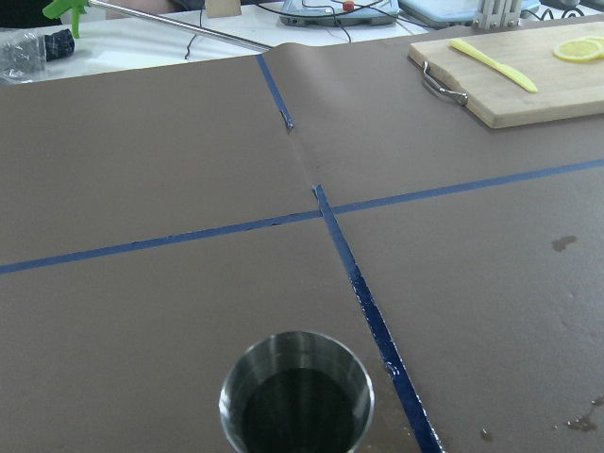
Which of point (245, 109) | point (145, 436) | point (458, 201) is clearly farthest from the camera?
point (245, 109)

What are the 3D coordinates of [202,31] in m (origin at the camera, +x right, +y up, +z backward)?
(-0.218, 0.430, -0.954)

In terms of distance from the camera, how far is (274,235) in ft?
1.204

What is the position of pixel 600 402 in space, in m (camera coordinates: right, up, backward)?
(0.169, -0.098, -0.247)

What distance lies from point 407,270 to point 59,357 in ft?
0.810

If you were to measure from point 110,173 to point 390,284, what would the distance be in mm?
306

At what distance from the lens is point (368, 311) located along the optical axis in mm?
303

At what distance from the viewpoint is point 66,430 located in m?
0.249

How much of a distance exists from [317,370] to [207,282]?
16.1cm

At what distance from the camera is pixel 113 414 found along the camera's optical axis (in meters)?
0.255

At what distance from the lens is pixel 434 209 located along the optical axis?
383 millimetres

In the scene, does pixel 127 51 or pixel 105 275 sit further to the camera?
pixel 127 51

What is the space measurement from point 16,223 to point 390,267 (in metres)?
0.332

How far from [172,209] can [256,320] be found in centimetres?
15.3

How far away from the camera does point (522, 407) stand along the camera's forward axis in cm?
24.7

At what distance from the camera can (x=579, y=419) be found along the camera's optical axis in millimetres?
240

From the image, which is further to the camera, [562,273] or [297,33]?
[297,33]

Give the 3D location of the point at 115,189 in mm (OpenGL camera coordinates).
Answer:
(-182, 39, -427)

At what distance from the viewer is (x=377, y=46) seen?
68.7 cm

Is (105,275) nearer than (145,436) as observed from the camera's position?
No

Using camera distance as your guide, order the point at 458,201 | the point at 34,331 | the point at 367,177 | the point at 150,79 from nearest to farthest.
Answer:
the point at 34,331
the point at 458,201
the point at 367,177
the point at 150,79

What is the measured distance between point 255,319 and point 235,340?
0.80 inches

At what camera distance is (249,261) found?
0.344m
